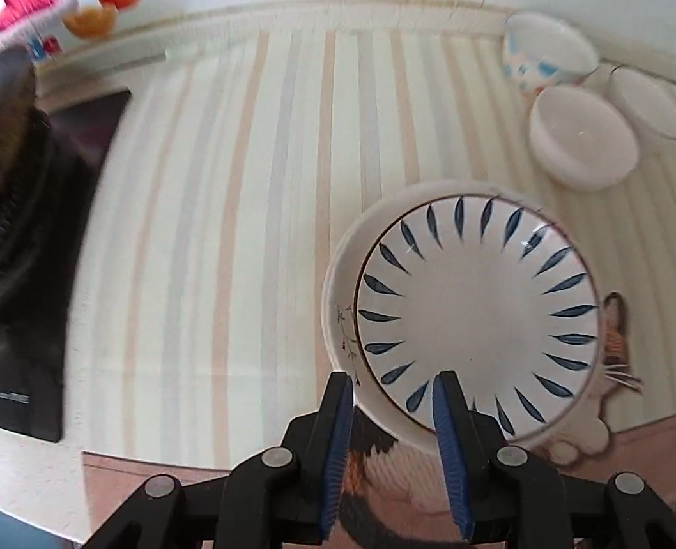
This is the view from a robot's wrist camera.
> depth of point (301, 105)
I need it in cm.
40.3 centimeters
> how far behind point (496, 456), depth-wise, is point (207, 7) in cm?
33.0 centimeters
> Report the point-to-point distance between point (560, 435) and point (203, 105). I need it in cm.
50.0 centimeters
